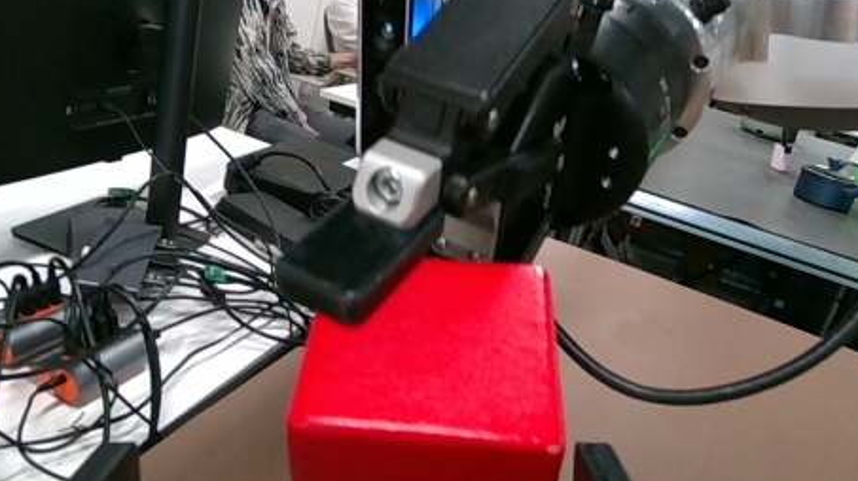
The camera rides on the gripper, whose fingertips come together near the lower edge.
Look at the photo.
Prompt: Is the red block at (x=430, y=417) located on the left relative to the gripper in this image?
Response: Nope

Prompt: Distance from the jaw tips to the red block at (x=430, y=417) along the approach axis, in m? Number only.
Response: 0.007

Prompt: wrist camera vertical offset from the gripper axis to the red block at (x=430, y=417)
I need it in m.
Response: up 0.006

